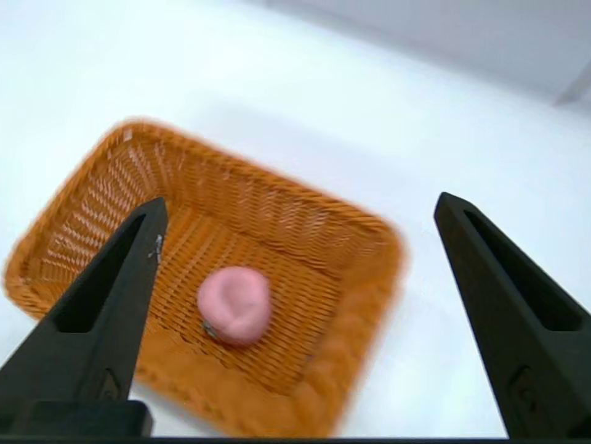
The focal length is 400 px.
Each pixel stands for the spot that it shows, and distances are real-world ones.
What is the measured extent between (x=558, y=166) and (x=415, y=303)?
309 millimetres

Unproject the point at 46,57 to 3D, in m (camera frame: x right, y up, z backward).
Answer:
(-0.381, 0.258, -0.550)

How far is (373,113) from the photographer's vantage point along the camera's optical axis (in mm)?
593

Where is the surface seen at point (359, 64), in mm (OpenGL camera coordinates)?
(96, 241, -630)

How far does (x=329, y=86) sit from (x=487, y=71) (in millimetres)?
258

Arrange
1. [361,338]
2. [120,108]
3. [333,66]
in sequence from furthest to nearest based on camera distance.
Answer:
1. [333,66]
2. [120,108]
3. [361,338]

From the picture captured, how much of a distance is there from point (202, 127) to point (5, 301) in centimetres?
33.2

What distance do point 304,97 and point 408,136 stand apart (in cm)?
15.6

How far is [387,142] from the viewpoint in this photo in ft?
1.881

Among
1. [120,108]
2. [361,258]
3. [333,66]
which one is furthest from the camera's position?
[333,66]

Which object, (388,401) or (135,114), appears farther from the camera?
(135,114)

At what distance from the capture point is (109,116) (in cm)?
52.3

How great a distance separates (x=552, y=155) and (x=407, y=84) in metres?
0.226

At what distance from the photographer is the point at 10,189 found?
449mm

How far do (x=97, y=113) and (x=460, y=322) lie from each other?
0.540 meters

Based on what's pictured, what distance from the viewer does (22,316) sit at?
39.4 cm

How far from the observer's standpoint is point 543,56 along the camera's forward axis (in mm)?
605

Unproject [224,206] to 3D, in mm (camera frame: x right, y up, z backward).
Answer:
(-81, 17, -446)

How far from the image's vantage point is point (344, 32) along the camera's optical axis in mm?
658

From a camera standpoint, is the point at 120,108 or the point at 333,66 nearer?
the point at 120,108

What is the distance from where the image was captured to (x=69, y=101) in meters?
0.521

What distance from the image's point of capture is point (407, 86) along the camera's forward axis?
625mm

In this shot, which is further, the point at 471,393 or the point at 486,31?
the point at 486,31
